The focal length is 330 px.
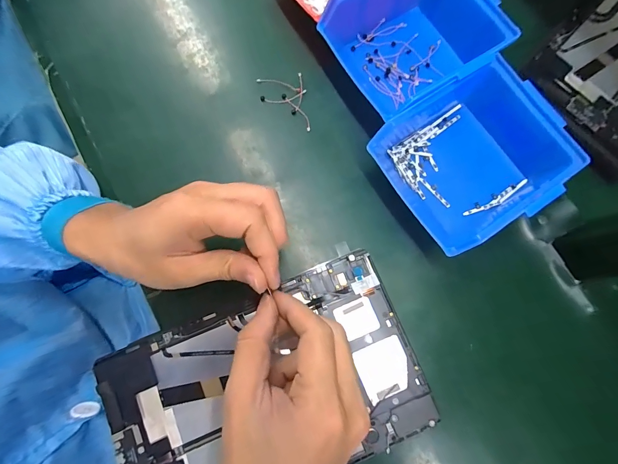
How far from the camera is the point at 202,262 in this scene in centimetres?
21.6

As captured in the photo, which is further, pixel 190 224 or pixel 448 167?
pixel 448 167

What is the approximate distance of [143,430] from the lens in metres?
0.256

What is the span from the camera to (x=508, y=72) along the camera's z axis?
0.920 feet

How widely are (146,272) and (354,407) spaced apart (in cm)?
15.2

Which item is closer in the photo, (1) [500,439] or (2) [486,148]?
(2) [486,148]

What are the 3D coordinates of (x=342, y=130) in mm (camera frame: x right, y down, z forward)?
(34, -104, 338)

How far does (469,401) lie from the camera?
23.27 inches

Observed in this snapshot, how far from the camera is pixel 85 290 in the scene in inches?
16.49

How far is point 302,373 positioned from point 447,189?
0.784 ft

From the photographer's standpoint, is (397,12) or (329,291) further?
(397,12)

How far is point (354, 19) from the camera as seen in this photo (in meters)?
0.326

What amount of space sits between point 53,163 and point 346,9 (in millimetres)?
283

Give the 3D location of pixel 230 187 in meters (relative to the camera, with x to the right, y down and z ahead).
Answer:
(-0.052, -0.029, 0.219)

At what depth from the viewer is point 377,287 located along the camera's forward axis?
28.2cm

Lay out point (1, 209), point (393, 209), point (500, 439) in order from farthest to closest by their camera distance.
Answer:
1. point (500, 439)
2. point (393, 209)
3. point (1, 209)

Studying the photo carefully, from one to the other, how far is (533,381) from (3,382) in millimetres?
695

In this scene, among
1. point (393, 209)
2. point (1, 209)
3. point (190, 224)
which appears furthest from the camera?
point (393, 209)

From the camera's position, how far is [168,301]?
1.001ft

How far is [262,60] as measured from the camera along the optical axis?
0.349m

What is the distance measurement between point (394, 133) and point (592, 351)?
53.5cm

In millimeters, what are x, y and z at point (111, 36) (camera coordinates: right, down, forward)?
(-205, -203, 346)

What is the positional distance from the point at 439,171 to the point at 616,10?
0.273 metres
